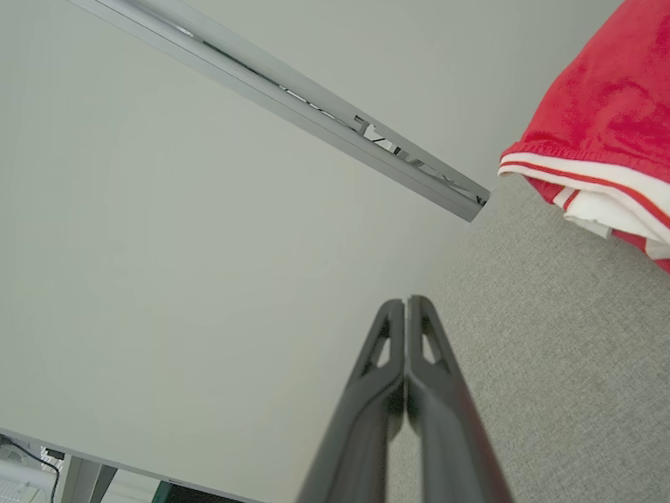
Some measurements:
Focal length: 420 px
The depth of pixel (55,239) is 30 in.
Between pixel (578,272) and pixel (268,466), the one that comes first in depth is pixel (578,272).
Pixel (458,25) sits 22 in from the camera.
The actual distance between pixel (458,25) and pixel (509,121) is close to 7 in.
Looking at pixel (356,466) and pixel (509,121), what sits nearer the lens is pixel (356,466).
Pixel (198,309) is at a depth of 33 in.
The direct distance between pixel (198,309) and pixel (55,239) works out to 10 in.
